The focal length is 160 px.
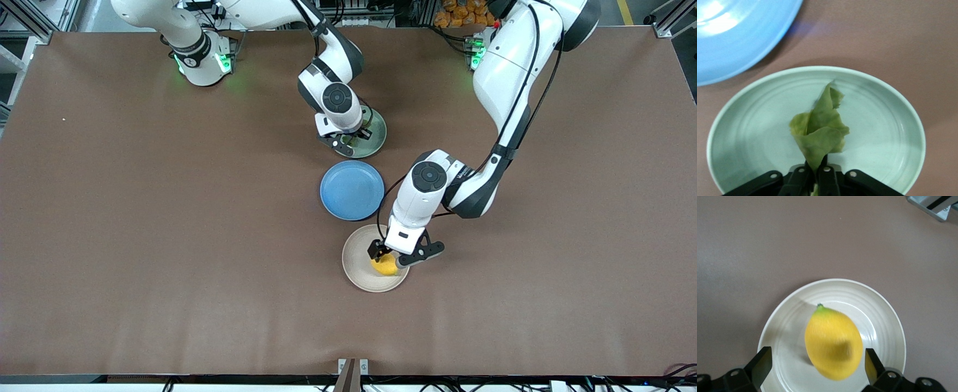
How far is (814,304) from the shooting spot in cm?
21.2

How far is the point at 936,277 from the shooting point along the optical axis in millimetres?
274

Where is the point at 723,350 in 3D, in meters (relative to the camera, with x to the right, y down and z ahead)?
(-0.132, 0.068, 0.196)

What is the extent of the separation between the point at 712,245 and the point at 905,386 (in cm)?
25.1

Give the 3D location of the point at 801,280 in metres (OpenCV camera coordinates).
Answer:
(-0.038, -0.022, 0.222)

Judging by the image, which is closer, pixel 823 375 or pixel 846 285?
pixel 823 375

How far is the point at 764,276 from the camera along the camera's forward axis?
21.1 centimetres

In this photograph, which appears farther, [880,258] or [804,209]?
[880,258]

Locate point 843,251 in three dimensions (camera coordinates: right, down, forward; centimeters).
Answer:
(2.2, -6.7, 23.8)

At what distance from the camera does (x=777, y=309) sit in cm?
18.5

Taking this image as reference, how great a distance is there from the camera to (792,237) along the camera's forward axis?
0.222m

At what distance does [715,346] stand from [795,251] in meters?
0.158

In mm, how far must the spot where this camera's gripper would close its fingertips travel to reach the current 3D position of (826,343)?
15

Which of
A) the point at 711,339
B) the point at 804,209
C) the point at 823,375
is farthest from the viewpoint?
the point at 804,209

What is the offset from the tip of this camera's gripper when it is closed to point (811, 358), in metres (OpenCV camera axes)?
(-0.008, 0.007, 0.009)

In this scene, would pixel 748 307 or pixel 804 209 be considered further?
pixel 804 209

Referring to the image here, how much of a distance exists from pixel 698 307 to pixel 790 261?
0.411ft

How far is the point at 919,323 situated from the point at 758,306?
0.252 metres

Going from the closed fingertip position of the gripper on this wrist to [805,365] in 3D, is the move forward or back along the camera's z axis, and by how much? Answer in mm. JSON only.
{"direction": "forward", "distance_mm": 45}

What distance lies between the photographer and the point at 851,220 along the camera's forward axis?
0.798 ft

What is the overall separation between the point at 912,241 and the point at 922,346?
0.584ft

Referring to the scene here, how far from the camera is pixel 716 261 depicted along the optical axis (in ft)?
0.652

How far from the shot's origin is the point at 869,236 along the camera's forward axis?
0.249 metres

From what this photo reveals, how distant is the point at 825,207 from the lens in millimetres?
235

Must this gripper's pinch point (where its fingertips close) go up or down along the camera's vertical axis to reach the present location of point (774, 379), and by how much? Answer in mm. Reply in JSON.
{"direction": "down", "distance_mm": 40}

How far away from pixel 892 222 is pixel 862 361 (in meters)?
0.225

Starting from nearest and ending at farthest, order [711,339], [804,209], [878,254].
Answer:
[711,339]
[804,209]
[878,254]
